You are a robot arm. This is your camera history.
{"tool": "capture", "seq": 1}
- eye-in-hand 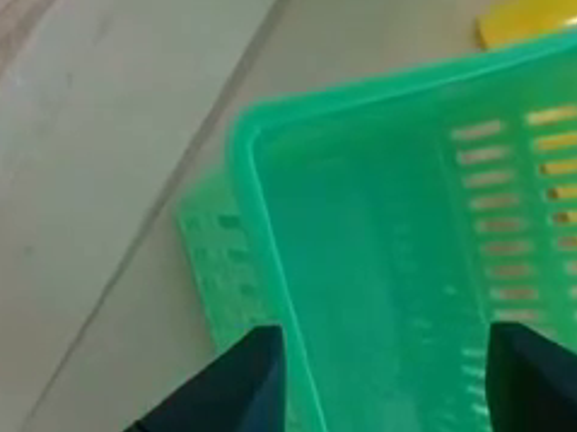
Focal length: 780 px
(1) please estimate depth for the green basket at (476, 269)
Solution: 9.3 inches
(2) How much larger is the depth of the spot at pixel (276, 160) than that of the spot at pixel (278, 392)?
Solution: 4.3 inches
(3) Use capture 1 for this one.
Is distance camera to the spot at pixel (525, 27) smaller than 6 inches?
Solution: no
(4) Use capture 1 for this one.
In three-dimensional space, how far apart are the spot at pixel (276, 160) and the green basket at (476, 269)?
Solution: 3.0 inches
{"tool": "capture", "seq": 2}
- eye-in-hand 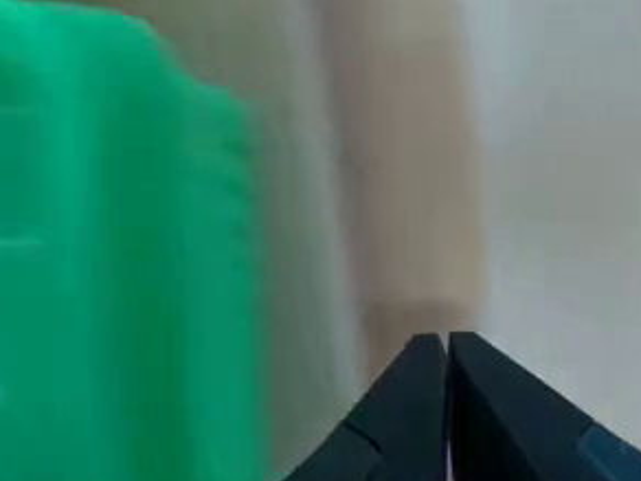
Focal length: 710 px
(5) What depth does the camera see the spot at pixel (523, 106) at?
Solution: 6.4 inches
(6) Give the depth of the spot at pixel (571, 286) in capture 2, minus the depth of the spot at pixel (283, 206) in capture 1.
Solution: -1.4 inches
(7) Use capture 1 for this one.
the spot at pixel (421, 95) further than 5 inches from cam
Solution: yes
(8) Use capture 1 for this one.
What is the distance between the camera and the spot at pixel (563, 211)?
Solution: 8.3 inches
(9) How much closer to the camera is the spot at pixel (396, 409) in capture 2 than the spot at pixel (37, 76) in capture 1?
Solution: 3.8 inches
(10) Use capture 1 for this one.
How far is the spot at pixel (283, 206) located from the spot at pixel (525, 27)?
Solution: 3.7 inches
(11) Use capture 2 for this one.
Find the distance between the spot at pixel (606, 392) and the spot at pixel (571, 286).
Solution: 1.1 inches
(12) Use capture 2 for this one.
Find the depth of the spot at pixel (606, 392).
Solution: 6.8 inches
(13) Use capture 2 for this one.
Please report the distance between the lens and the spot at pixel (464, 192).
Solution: 6.7 inches
